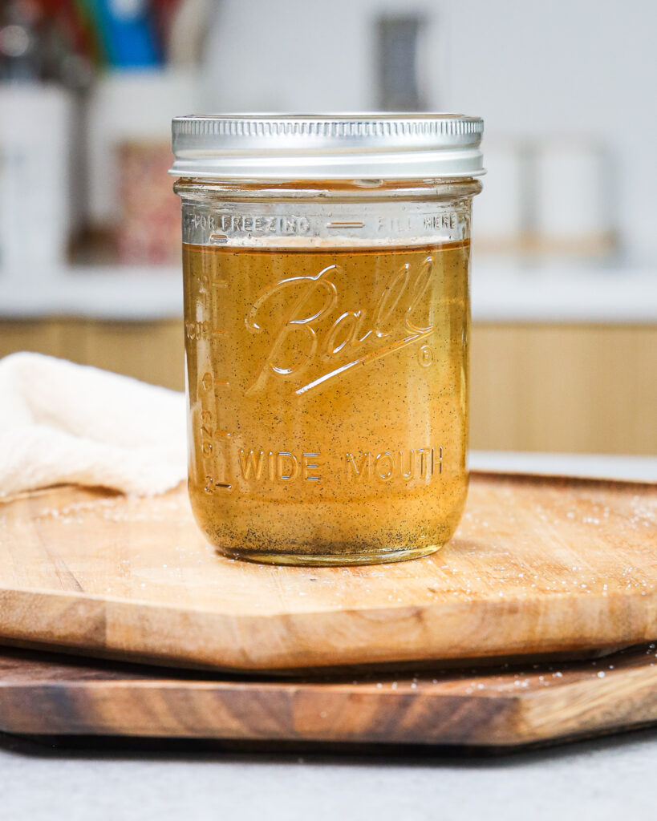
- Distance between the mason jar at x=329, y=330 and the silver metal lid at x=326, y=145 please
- Roughly 2.0 in.
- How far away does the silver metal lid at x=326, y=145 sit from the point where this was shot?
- Approximately 20.1 in.
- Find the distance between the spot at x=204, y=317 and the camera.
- Looks like 21.2 in.
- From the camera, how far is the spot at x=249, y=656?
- The spot at x=249, y=656 sits about 18.9 in away.
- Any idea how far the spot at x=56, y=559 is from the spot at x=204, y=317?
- ~3.4 in
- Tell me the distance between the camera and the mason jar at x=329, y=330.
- Depth: 20.4 in.
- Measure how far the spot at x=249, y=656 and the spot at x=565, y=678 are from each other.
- I get 3.3 in.
